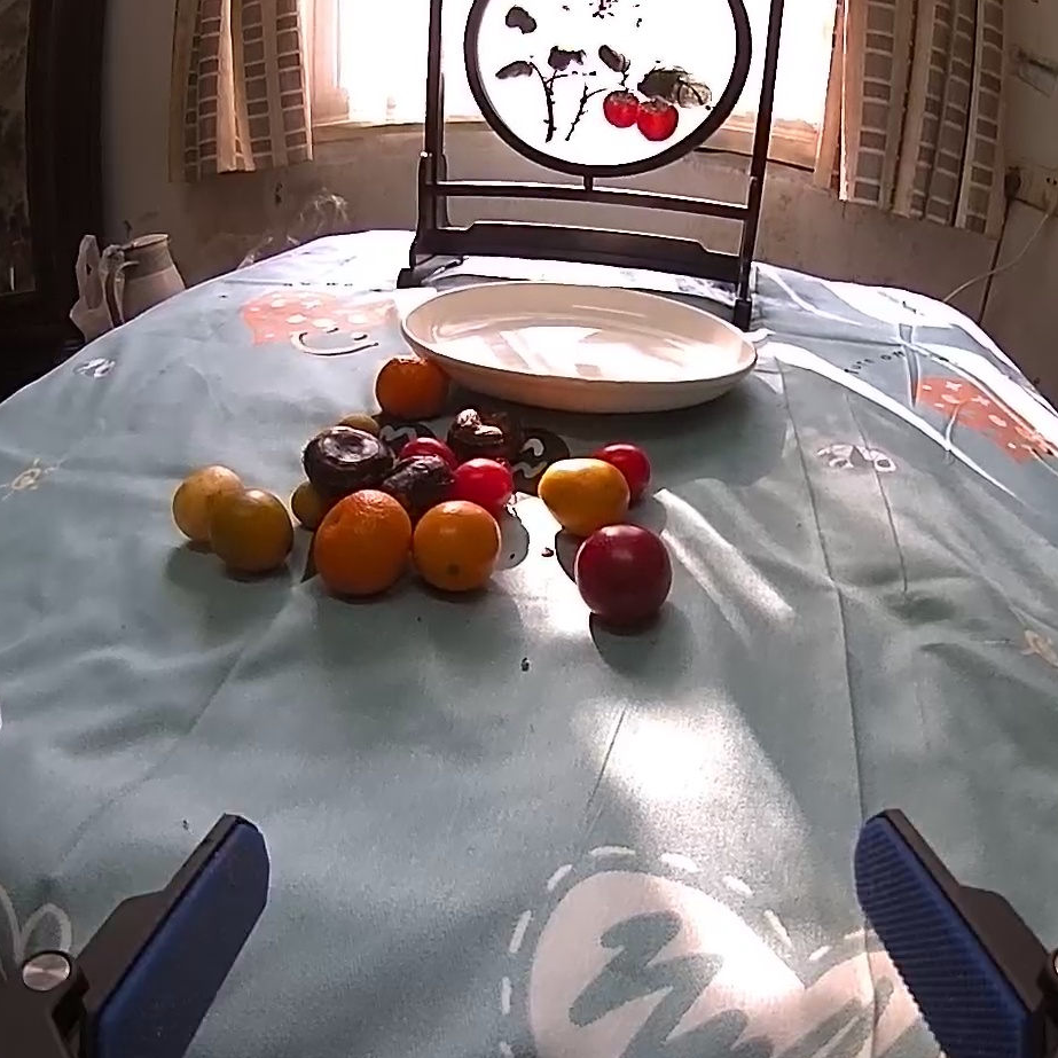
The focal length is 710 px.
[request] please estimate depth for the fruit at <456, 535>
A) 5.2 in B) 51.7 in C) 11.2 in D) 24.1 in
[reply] C)
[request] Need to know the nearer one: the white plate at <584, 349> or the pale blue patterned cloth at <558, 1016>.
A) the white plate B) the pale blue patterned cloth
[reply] B)
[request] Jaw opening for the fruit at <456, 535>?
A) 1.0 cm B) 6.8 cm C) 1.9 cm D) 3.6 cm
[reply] D)
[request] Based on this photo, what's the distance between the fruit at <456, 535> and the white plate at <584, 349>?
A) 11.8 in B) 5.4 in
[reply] A)
